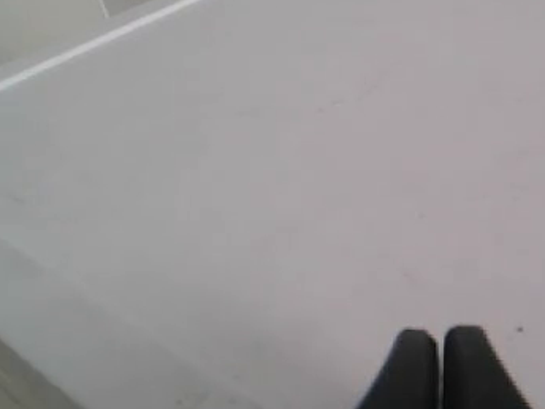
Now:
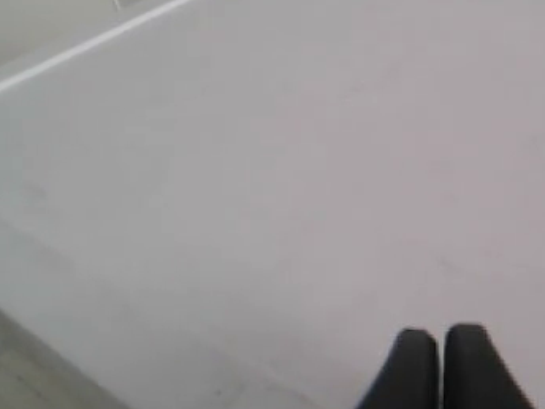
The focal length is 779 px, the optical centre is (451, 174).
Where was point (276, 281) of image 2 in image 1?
[245, 292]
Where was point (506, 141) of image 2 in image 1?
[482, 157]
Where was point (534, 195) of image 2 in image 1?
[507, 212]
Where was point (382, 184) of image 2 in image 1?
[357, 197]
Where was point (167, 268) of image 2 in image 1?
[136, 277]
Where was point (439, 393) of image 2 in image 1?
on the gripper
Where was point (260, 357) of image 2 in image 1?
[224, 369]
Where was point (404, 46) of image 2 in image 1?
[386, 60]
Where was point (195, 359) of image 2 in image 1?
[159, 369]
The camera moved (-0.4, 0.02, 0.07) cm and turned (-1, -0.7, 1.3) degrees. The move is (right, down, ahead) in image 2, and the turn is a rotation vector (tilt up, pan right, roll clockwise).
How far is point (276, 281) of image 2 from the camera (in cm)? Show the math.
Match in image 1: (245, 292)
Lens distortion: small
Without the rotation = (245, 292) rotated by (1, 0.7, -1.3) degrees = (258, 282)
Parallax in x = 258 − 276 = -18 px
Pixels from centre = 258 − 451 = -193 px
Depth = (focal length × move right − pixels from centre × move ahead) ÷ parallax = (779 × (-0.4) − (-193) × 0.07) ÷ (-18) = (-311.6 − (-13.51)) ÷ (-18) = -298.09 ÷ (-18) = 16.6 cm
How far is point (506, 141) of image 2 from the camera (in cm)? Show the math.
Match in image 1: (482, 157)
Lens distortion: small
Without the rotation = (482, 157) rotated by (1, 0.7, -1.3) degrees = (491, 143)
Parallax in x = 491 − 506 = -15 px
Pixels from centre = 491 − 451 = 40 px
Depth = (focal length × move right − pixels from centre × move ahead) ÷ parallax = (779 × (-0.4) − 40 × 0.07) ÷ (-15) = (-311.6 − 2.8) ÷ (-15) = -314.4 ÷ (-15) = 21.0 cm
